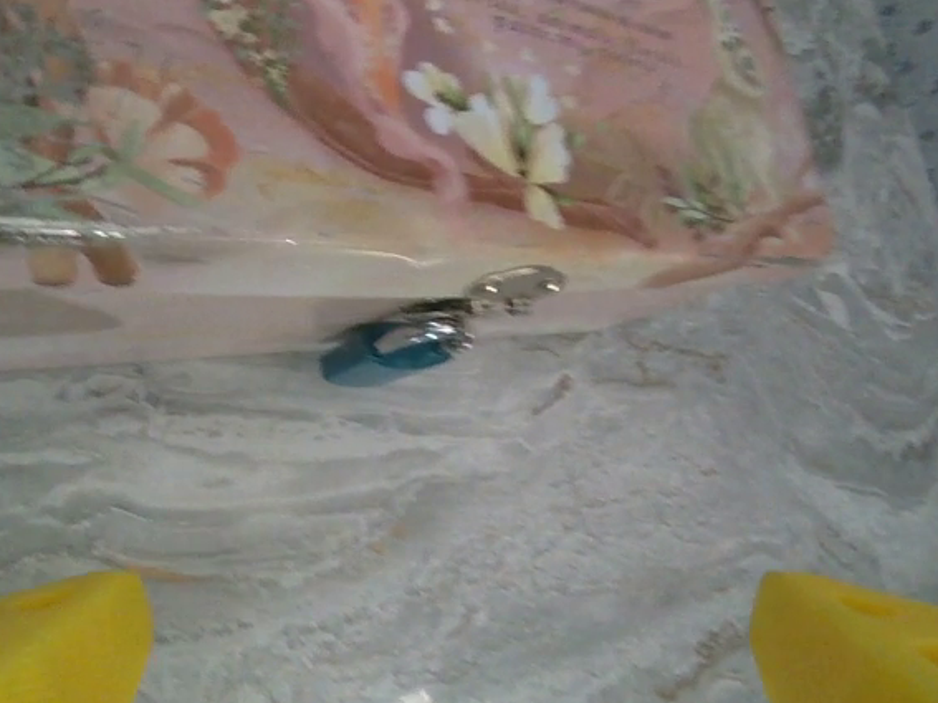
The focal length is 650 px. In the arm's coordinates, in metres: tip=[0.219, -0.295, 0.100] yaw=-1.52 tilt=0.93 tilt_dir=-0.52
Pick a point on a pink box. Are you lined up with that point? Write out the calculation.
Pink box: pixel (316, 131)
Going straight down, the gripper lands at: (250, 589)
Error right in the picture: about -0.027 m, ignoring height (the point only appears right of the landing spot because of the viewpoint)
Error up in the picture: about 0.065 m
Picture right, in the arm's axes = (cos(yaw), sin(yaw)) = (cos(-1.52), sin(-1.52)) = (0.051, -0.999)
Picture up, in the arm's axes = (-sin(yaw), cos(yaw)) = (0.999, 0.051)
Move = error right * picture right + error up * picture up = -0.027 * (0.051, -0.999) + 0.065 * (0.999, 0.051) = (0.064, 0.030) m
Goal = tip + move = (0.219, -0.295) + (0.064, 0.030) = (0.283, -0.265) m
Length of the move = sqrt(0.064^2 + 0.030^2) = 0.071 m
Lined up (within 0.02 m)? 0.071 >= 0.02, so no
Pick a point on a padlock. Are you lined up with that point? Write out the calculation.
Padlock: pixel (382, 351)
Going straight down, the gripper lands at: (250, 589)
Error right in the picture: about 0.012 m
Error up in the picture: about 0.051 m
Picture right, in the arm's axes = (cos(yaw), sin(yaw)) = (cos(-1.52), sin(-1.52)) = (0.051, -0.999)
Picture up, in the arm's axes = (-sin(yaw), cos(yaw)) = (0.999, 0.051)
Move = error right * picture right + error up * picture up = 0.012 * (0.051, -0.999) + 0.051 * (0.999, 0.051) = (0.052, -0.009) m
Goal = tip + move = (0.219, -0.295) + (0.052, -0.009) = (0.271, -0.304) m
Length of the move = sqrt(0.052^2 + (-0.009)^2) = 0.053 m
Lined up (within 0.02 m)? 0.053 >= 0.02, so no
